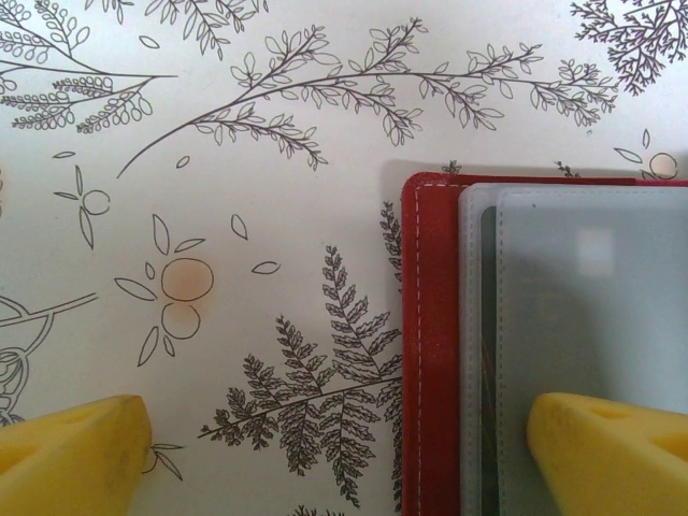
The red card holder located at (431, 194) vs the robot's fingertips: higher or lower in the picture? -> higher
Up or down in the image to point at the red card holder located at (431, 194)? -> up
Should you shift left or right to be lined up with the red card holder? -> right
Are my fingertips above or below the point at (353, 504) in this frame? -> above
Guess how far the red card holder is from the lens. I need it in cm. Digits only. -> 10.3
